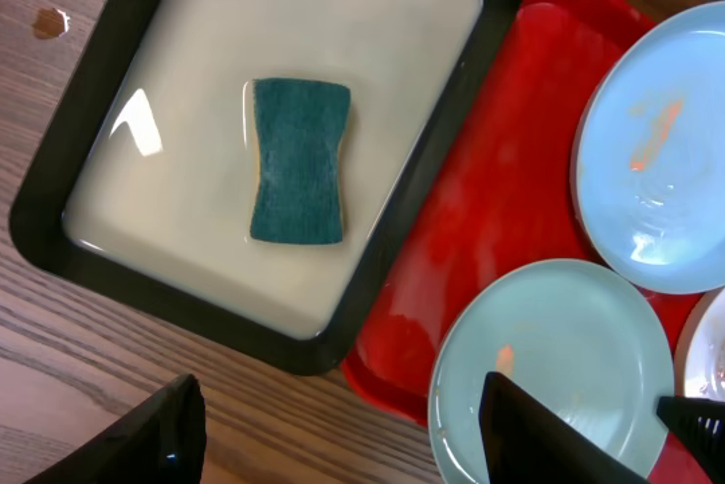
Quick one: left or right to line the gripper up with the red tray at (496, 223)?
right
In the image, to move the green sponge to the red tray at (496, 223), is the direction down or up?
down
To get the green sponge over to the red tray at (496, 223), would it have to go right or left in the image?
right
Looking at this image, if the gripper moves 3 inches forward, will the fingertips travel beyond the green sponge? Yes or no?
no
